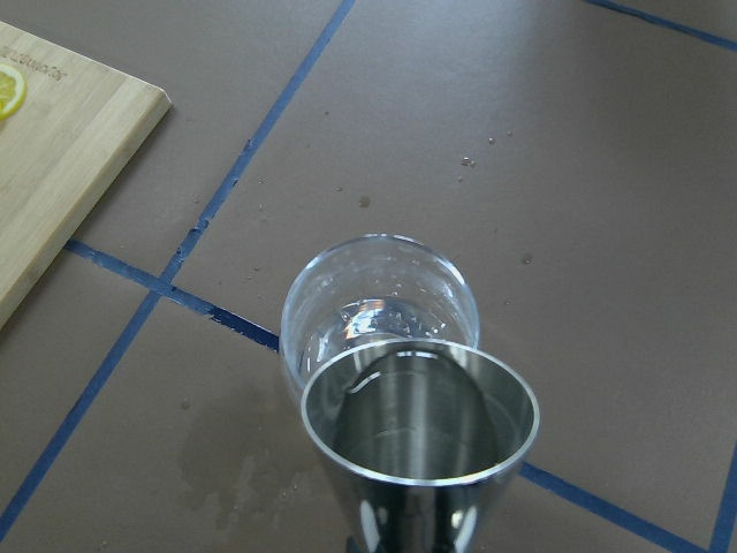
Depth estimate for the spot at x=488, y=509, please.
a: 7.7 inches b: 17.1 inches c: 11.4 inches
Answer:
a
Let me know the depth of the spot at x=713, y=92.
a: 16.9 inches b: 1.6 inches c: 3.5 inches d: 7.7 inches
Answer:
a
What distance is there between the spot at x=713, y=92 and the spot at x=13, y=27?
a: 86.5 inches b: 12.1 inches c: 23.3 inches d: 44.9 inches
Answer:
c
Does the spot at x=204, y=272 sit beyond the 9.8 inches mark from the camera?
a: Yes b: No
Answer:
a
